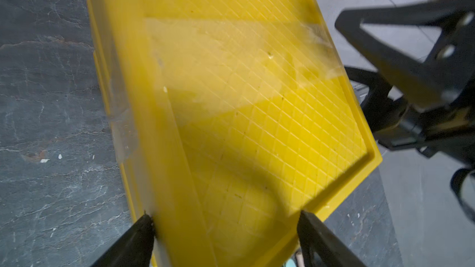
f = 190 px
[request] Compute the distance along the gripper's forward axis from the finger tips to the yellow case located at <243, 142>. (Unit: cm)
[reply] 2.3 centimeters
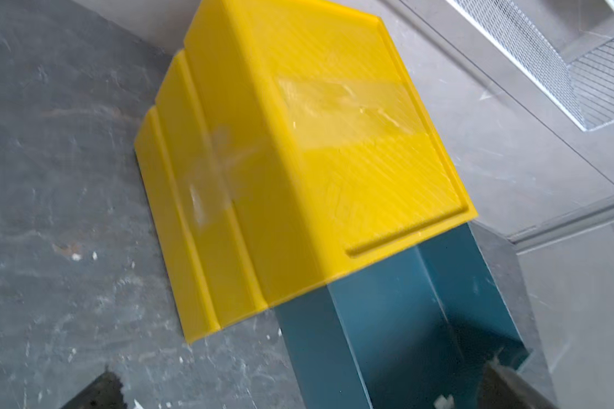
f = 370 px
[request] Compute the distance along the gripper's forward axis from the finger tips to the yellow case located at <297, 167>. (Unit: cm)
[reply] 13.2 centimeters
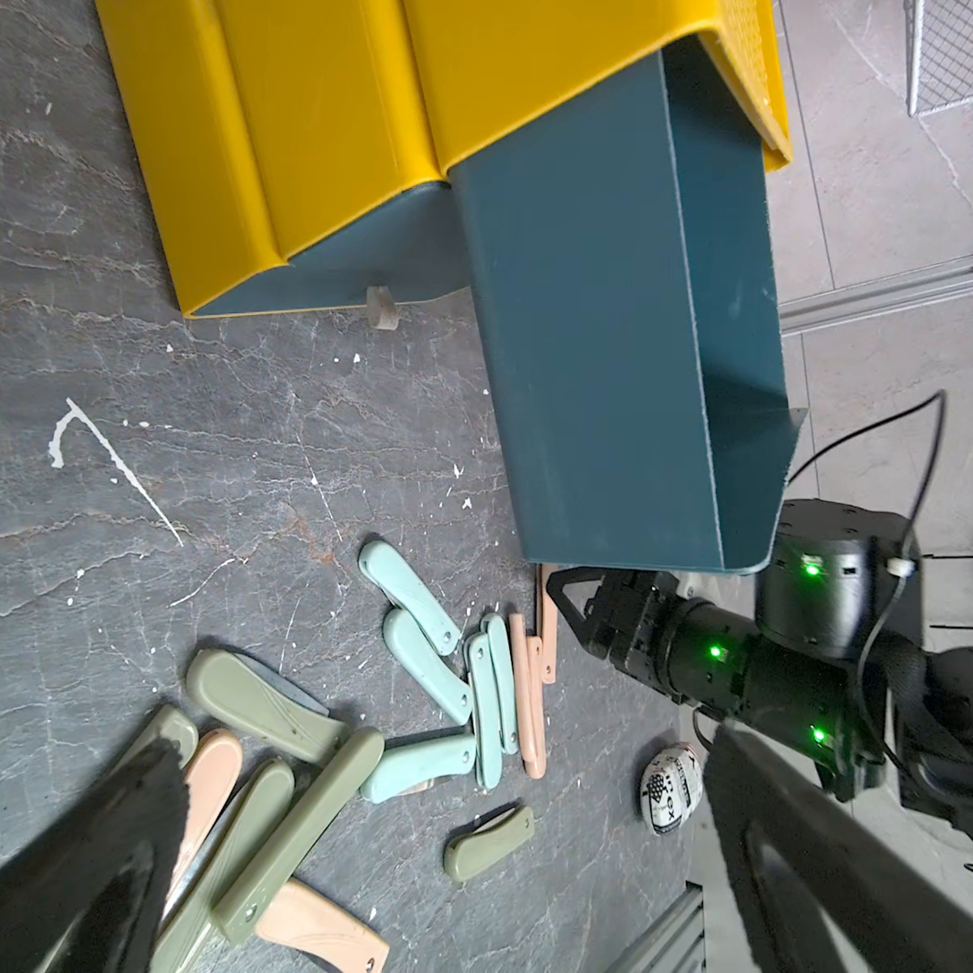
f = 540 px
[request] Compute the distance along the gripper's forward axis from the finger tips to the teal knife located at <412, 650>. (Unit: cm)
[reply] 18.2 centimeters
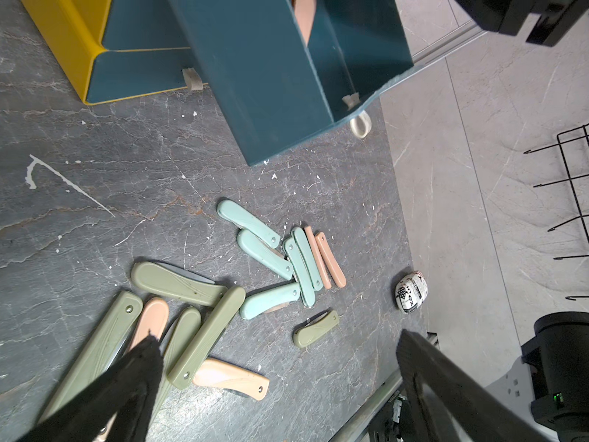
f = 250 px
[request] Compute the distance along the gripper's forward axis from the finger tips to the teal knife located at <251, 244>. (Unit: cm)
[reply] 19.2 centimeters
